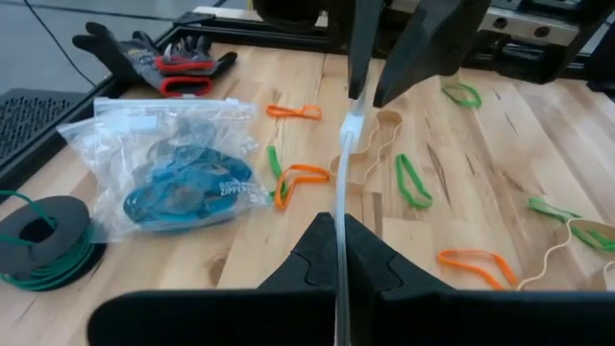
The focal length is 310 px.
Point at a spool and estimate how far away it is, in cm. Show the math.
Position in the image: (43, 243)
Edge pixels: (25, 206), (67, 285)
Apparent size = sqrt((67 - 25)^2 + (285 - 206)^2) = 89 px
True size ≈ 7.1 cm
Distance from the camera = focal length * true size / apparent size = 310 * 7.1 / 89 = 24.7 cm
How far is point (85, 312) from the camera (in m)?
0.23
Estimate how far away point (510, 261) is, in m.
0.27
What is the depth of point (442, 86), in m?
0.49
